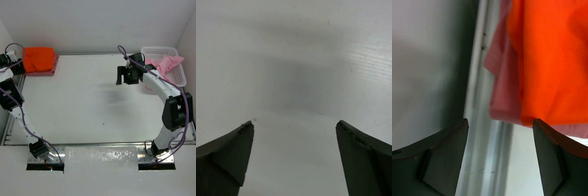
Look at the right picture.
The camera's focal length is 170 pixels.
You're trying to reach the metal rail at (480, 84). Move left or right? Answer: left
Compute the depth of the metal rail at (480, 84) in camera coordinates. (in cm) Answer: 24.9
